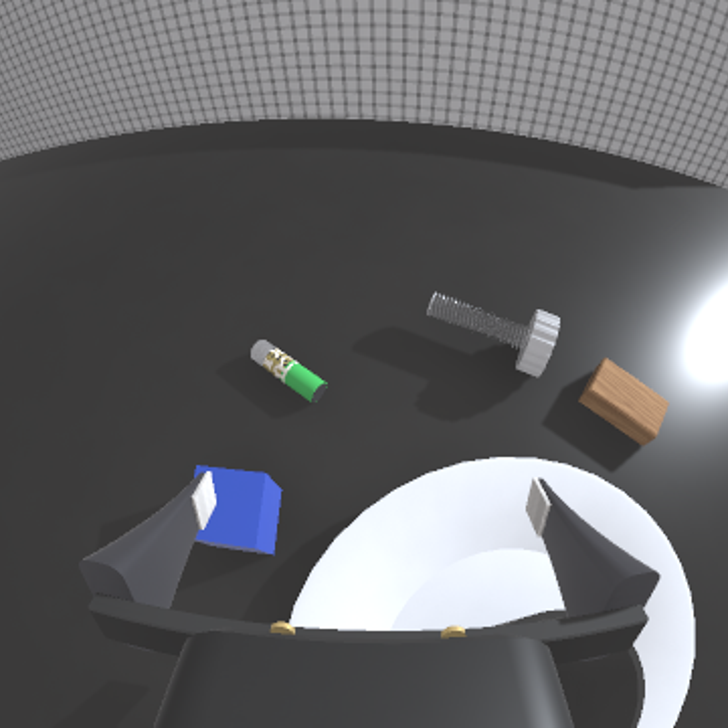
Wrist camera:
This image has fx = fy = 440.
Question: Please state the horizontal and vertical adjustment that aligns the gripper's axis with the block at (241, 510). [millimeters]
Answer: For a straight-on approach to the block at (241, 510), shift the end effector 60 mm to the left and 42 mm down.

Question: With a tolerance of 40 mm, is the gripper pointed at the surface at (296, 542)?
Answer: No

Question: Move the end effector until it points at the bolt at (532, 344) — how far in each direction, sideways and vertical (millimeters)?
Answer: The planar move that aligns the end effector with the bolt at (532, 344) is 89 mm to the right and 18 mm up.

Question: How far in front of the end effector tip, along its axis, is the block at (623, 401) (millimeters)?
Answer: The block at (623, 401) lies ahead of the gripper tips, along the gripper axis, by 97 mm.

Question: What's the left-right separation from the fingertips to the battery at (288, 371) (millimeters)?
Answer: In the left-right direction, the battery at (288, 371) is displaced from the claw by 49 mm to the left.

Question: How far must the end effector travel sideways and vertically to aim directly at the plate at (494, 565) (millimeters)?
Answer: Lining up the fingers on the plate at (494, 565) means moving them 64 mm to the right and 79 mm down.

